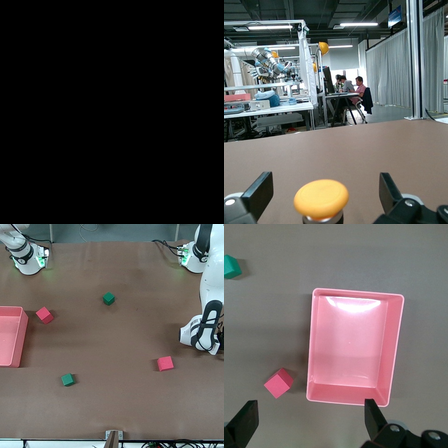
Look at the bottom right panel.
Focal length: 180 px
- distance between the red cube at column 278, row 382 and the spot at pixel column 273, row 338: 0.144 m
- the red cube at column 278, row 382 z-depth: 0.549 m
- farther object (the green cube at column 227, row 266 | the spot at pixel column 288, row 390): The spot at pixel column 288, row 390
- range to the spot at pixel column 379, row 346: 0.599 m
